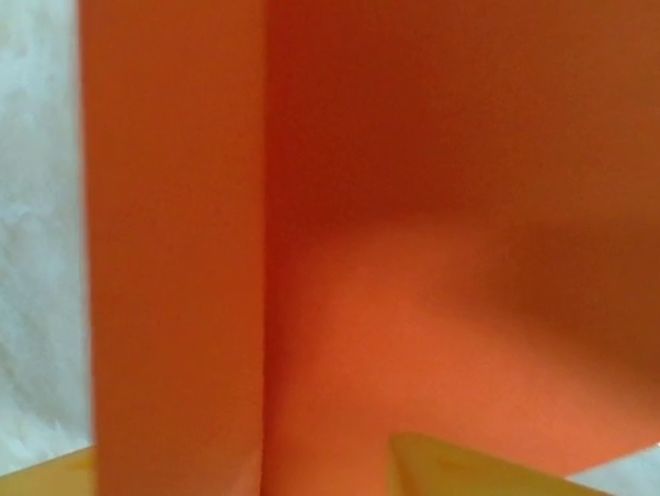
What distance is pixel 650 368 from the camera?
0.105 m

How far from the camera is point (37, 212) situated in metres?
0.202

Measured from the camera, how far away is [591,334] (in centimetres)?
10.9

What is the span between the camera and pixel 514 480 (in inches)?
3.00

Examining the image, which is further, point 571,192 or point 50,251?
point 50,251

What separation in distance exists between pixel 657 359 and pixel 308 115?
0.259ft

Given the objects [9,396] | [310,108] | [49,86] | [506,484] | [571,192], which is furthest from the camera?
[9,396]

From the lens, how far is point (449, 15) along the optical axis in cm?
10.7

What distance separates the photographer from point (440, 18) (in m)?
0.108

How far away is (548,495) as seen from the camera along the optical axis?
0.240ft

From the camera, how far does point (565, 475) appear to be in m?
0.118

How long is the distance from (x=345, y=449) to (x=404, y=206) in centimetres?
6.4

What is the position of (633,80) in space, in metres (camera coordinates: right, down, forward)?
(0.046, -0.026, 0.095)

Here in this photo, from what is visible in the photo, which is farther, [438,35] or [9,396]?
[9,396]

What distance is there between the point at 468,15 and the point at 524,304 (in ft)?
0.173

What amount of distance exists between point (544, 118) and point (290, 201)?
57mm

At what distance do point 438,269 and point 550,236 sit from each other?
22 millimetres

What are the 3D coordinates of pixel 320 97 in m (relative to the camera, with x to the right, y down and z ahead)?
(-0.002, -0.032, 0.125)

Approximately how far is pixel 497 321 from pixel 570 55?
4.9cm

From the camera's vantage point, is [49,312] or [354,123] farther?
[49,312]

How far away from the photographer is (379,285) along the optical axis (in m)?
0.129

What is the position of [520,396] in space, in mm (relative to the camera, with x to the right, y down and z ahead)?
(37, 29, 119)

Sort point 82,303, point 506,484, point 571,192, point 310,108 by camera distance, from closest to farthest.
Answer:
point 506,484
point 571,192
point 310,108
point 82,303
